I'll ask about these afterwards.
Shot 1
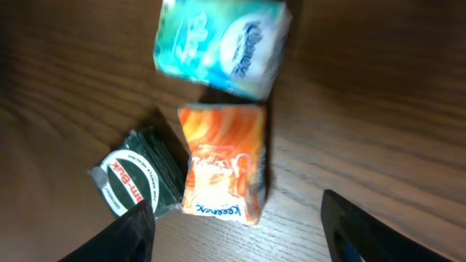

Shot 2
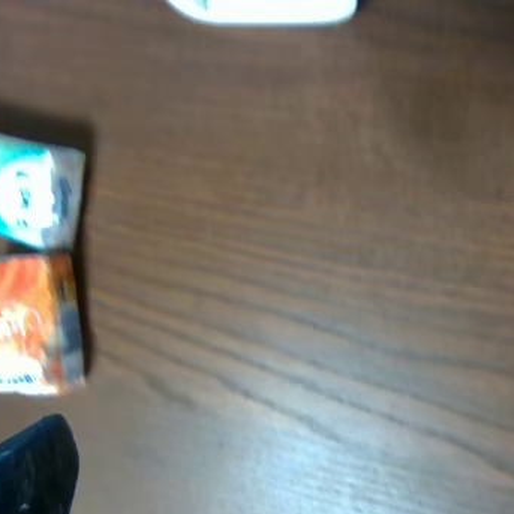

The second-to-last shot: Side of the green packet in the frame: left.
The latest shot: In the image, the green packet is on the left.
